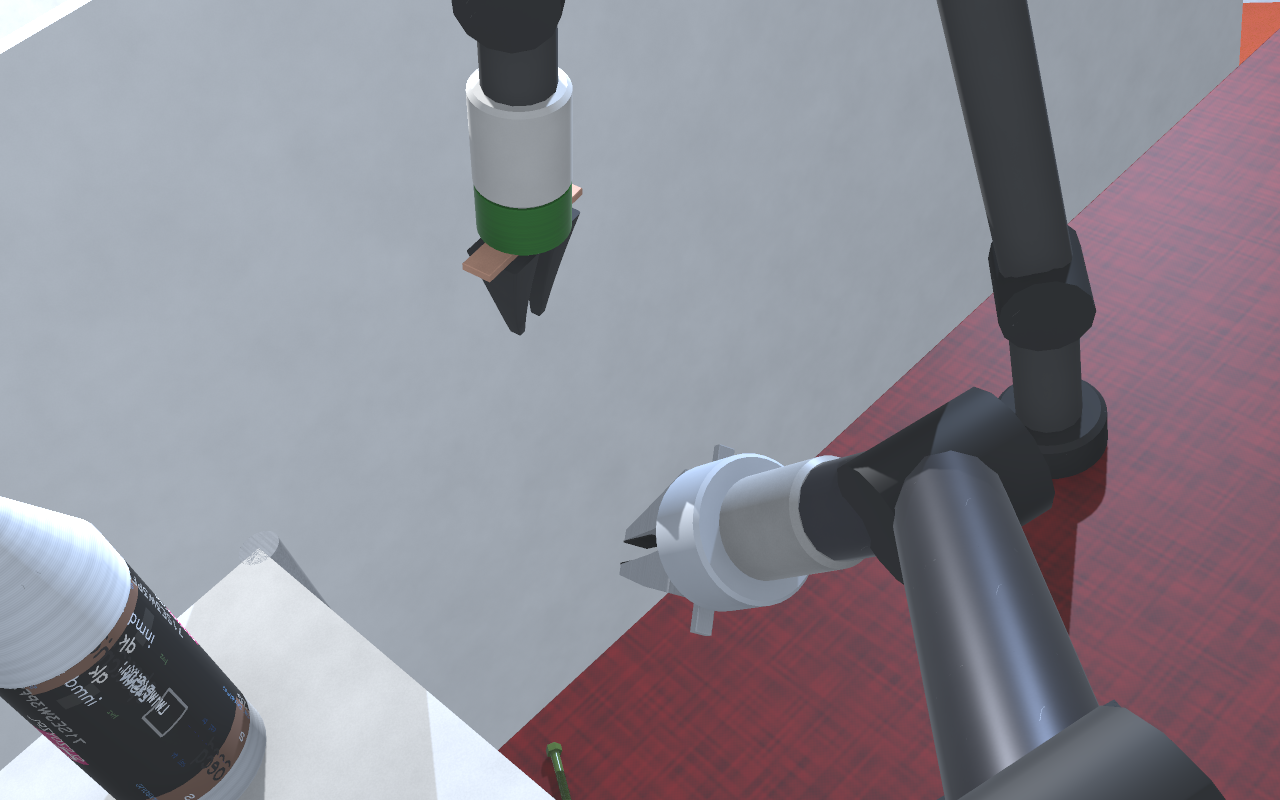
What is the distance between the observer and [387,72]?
3.021 feet

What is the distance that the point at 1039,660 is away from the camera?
368 mm

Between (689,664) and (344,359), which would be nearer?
(689,664)

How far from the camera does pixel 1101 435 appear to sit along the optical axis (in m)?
0.907

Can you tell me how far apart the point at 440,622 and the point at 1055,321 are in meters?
0.625

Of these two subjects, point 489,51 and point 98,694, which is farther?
point 489,51

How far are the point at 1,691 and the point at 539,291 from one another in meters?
0.493

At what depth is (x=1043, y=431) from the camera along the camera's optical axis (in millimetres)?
909

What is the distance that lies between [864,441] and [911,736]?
0.828 ft

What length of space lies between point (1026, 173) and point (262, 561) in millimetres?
473

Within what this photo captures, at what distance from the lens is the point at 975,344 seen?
1034mm

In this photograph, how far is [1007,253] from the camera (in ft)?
2.644

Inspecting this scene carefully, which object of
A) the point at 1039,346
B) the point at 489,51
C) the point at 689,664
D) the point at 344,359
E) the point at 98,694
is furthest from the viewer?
the point at 344,359

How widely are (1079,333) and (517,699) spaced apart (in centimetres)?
71.0

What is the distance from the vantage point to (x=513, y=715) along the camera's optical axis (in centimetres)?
131.0

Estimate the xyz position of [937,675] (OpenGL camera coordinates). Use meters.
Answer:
(0.089, -0.082, -0.389)

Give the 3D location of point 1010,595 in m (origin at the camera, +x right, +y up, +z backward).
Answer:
(0.115, -0.061, -0.407)

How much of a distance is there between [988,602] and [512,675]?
0.934 meters

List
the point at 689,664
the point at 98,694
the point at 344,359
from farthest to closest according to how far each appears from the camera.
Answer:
1. the point at 344,359
2. the point at 689,664
3. the point at 98,694

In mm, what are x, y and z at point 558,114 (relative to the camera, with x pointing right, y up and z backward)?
(-47, 164, -752)

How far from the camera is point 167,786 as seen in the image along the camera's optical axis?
503 mm

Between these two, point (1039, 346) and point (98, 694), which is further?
point (1039, 346)

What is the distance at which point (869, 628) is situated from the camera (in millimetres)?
878
